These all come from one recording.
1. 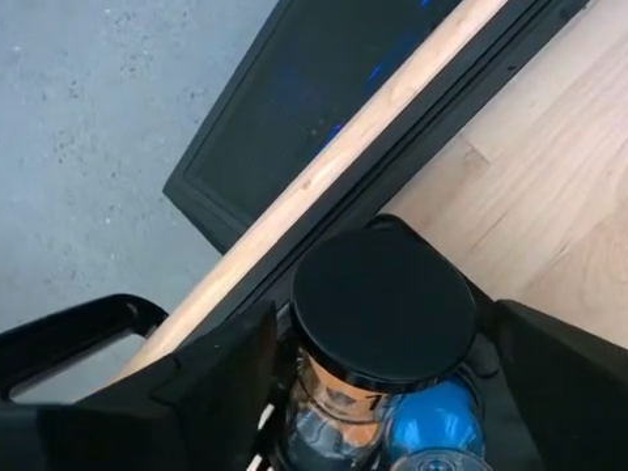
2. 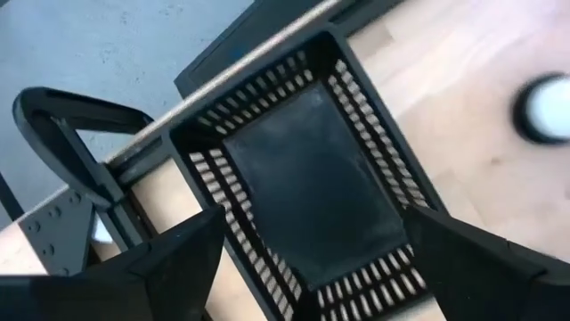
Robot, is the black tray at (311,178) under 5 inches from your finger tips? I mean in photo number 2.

Yep

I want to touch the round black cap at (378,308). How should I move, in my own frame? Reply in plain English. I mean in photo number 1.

To bring the fingertips to the round black cap at (378,308), the gripper must move 0.1 inches to the left, 0.3 inches up and 0.3 inches back.

